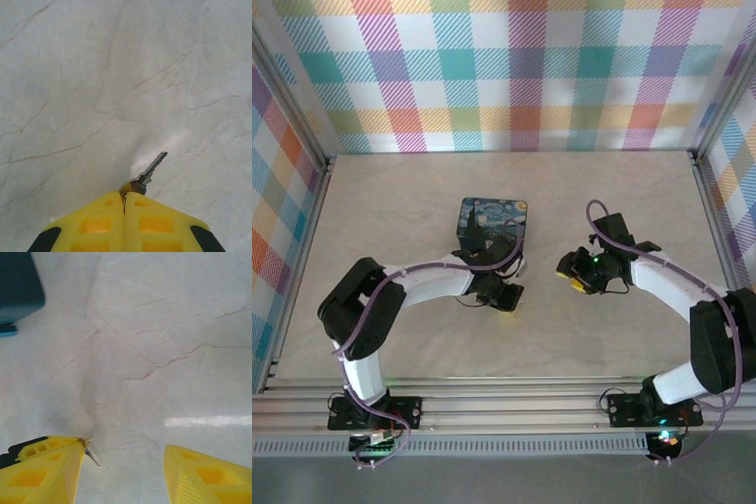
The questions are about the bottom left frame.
Estimate the distance from the fingertips to the blue padlock at (3, 332). Use meters. Tell me briefly.
0.205 metres from the fingertips.
